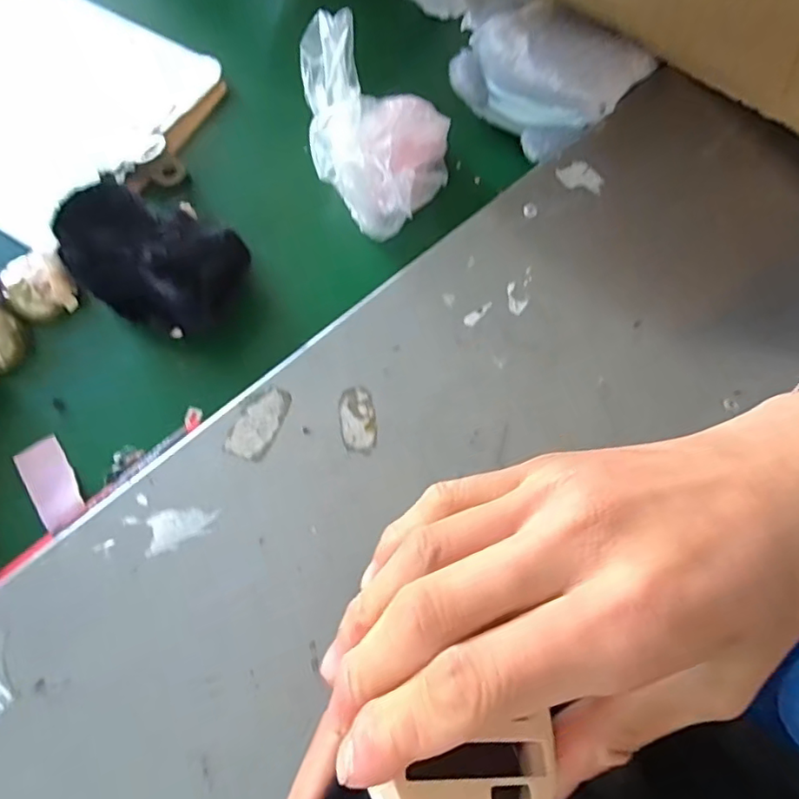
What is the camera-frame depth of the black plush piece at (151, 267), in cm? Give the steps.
Edge pixels: (61, 203), (229, 305)
Real size parallel to the image plane ~ 13.6 cm
Size in the image = sqrt((229 - 61)**2 + (305 - 203)**2) = 197 px
Focal length ~ 560 px
Distance from the camera = focal length * real size / size in the image = 560 * 13.6 / 197 = 38.7 cm
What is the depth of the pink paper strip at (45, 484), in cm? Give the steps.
Edge pixels: (33, 444), (70, 522)
Real size parallel to the image plane ~ 5.5 cm
Size in the image = sqrt((70 - 33)**2 + (522 - 444)**2) = 86 px
Distance from the camera = focal length * real size / size in the image = 560 * 5.5 / 86 = 35.8 cm
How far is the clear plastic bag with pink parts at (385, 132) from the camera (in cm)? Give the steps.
Edge pixels: (301, 38), (438, 192)
Real size parallel to the image plane ~ 14.6 cm
Size in the image = sqrt((438 - 301)**2 + (192 - 38)**2) = 206 px
Distance from the camera = focal length * real size / size in the image = 560 * 14.6 / 206 = 39.7 cm
